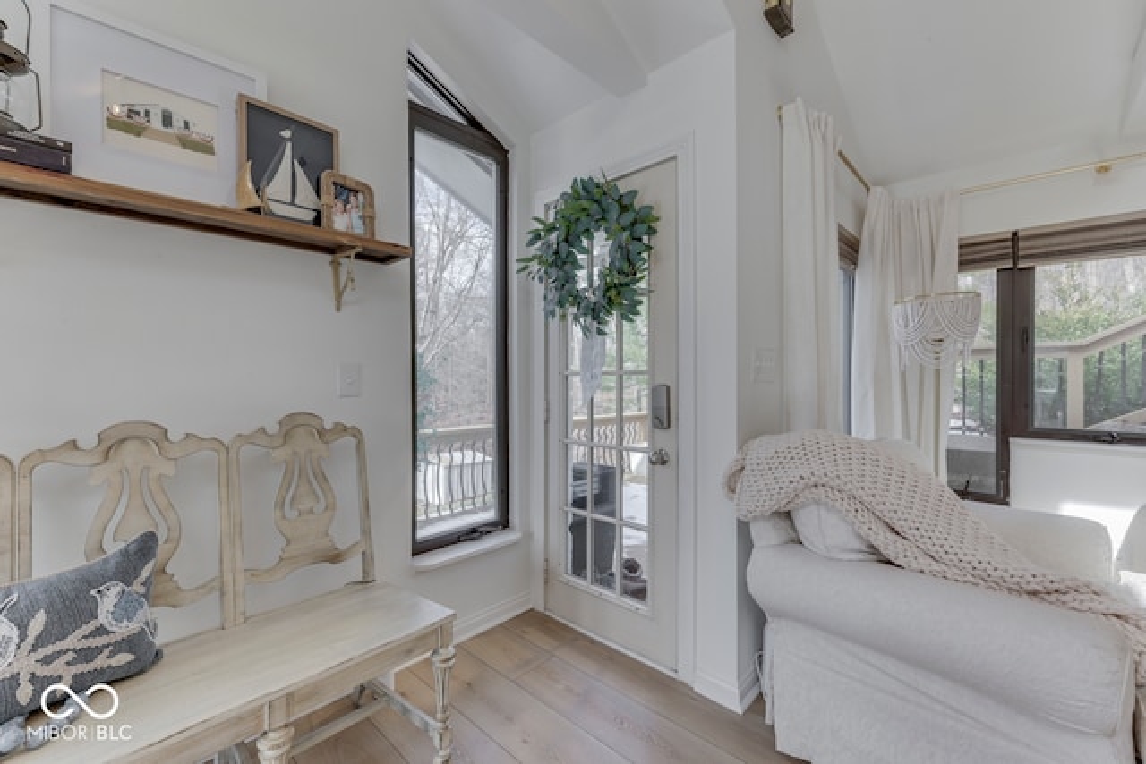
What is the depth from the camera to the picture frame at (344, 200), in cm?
163.7
